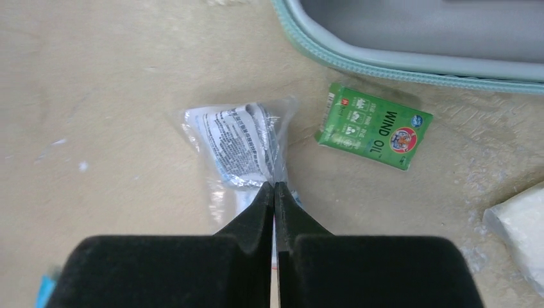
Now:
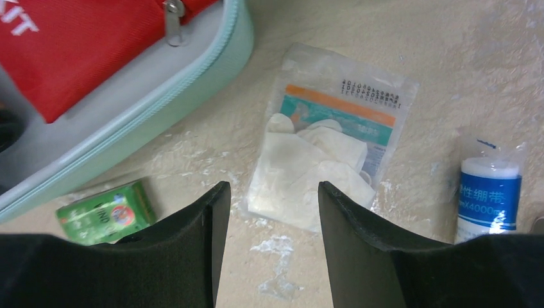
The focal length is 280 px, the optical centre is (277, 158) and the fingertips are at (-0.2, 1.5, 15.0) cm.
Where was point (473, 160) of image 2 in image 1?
out of view
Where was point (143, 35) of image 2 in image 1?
out of view
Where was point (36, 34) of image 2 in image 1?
out of view
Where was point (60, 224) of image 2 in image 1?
[335, 102]
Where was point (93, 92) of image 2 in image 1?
out of view
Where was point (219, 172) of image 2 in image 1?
[496, 161]
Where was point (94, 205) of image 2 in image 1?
[388, 109]
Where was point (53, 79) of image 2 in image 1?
out of view
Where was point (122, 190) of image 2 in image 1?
[424, 116]
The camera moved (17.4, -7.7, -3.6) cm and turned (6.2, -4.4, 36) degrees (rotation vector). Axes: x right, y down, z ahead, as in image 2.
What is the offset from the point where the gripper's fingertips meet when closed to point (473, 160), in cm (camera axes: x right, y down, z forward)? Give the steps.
In image 1: out of view, so can't triangulate
Depth by eye ~ 18.8 cm
Right of the camera ~ 13.4 cm
Down from the camera ~ 0.1 cm
From the fingertips = (right, down, depth) - fingertips = (13.4, 0.1, 18.8) - (-0.2, 1.5, 15.0) = (13.6, -1.4, 3.8) cm
Between the fingers? no
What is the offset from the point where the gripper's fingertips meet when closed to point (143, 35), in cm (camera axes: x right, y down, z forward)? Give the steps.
In image 1: out of view, so can't triangulate
Depth by eye ~ 15.7 cm
Right of the camera = (x - centre x) * depth / focal length = (143 - 277) * 15.7 / 280 = -7.5 cm
Down from the camera = (y - centre y) * depth / focal length = (35 - 158) * 15.7 / 280 = -6.9 cm
From the fingertips = (right, down, depth) - fingertips = (-7.5, -6.9, 15.7) - (-0.2, 1.5, 15.0) = (-7.3, -8.4, 0.7) cm
Between the fingers? no
